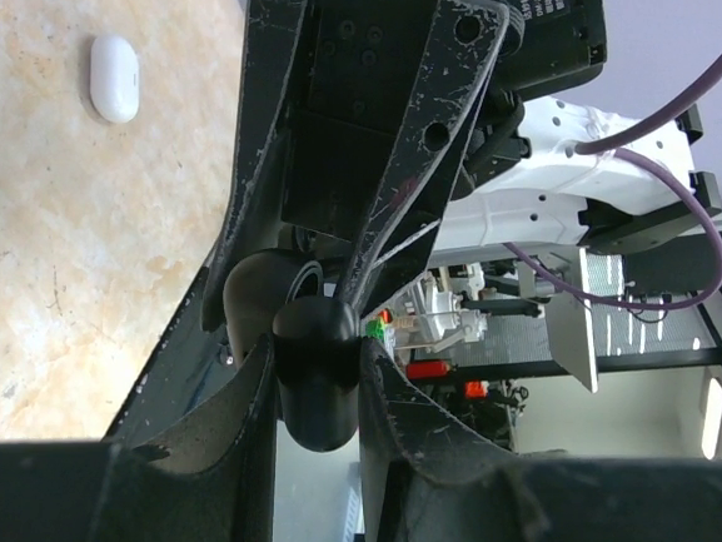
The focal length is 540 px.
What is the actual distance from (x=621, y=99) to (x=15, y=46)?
2.306 ft

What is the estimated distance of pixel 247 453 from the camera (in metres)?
0.07

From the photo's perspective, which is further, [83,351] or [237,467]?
[83,351]

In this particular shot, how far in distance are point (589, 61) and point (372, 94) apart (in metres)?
0.12

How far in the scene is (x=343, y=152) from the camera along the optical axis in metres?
0.20

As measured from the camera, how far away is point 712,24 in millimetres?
674

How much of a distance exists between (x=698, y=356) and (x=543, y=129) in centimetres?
593.4

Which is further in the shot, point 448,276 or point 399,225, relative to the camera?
point 448,276

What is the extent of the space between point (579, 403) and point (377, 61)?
5.96 m

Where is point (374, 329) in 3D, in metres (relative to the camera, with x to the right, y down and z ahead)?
(0.023, 0.111, 1.028)

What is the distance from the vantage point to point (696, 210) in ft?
1.39

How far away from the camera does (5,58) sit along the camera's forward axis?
0.32 metres

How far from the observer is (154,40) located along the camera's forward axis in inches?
18.72

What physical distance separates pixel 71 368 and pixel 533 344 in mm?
5721

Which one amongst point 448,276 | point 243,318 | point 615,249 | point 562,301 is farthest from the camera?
point 448,276

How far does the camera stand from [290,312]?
5.38 inches

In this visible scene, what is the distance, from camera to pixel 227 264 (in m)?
0.17

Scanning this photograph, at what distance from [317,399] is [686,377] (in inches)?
242.72

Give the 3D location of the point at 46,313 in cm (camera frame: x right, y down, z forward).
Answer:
(-19.6, 2.6, 32.2)

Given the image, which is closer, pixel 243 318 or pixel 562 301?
pixel 243 318

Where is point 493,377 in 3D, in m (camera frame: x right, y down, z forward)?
(1.365, 1.108, 5.721)

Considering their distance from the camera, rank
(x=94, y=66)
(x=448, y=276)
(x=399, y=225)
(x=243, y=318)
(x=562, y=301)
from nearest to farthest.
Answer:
1. (x=243, y=318)
2. (x=399, y=225)
3. (x=94, y=66)
4. (x=562, y=301)
5. (x=448, y=276)

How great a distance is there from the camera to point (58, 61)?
35.7cm
